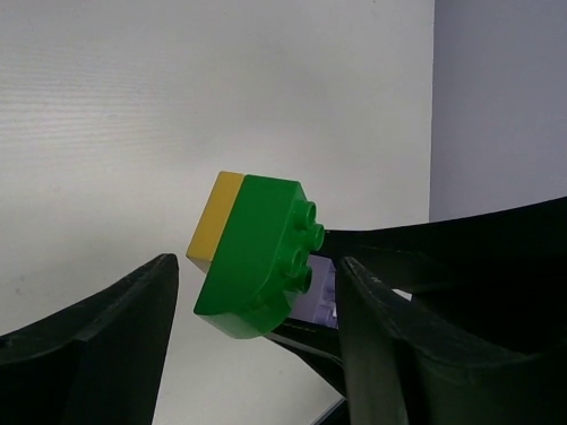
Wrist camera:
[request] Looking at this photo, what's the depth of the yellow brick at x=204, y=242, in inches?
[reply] 5 in.
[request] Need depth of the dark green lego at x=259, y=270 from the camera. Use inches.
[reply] 5 in.
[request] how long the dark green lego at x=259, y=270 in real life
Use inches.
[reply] 2 in.
